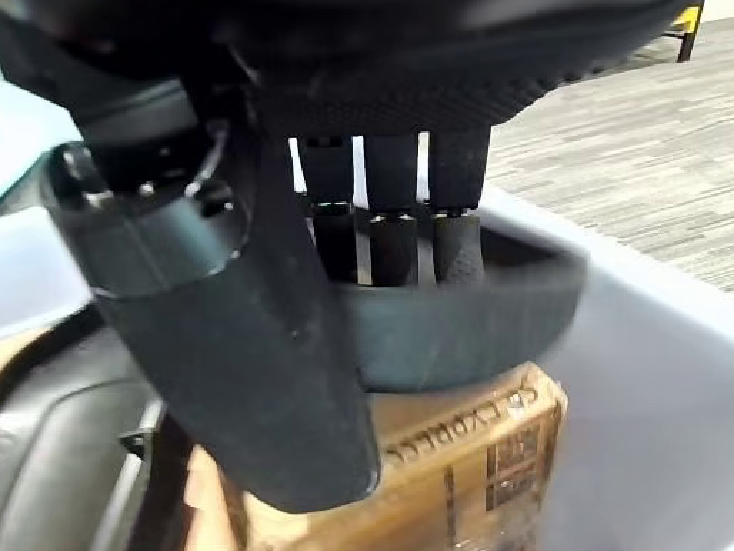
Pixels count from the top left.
Input: Compute the depth of point column 86, row 12 in camera coordinates. Give it in centimetres. Format: JSON
Output: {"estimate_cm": 4.6}
Input: Tell me the distance between the camera and point column 407, row 17. Give it in centimetres. Format: JSON
Output: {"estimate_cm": 5.3}
Input: How far does point column 303, row 460 lie from the point of view of this shot? Give it in centimetres. Format: JSON
Output: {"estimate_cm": 7.8}
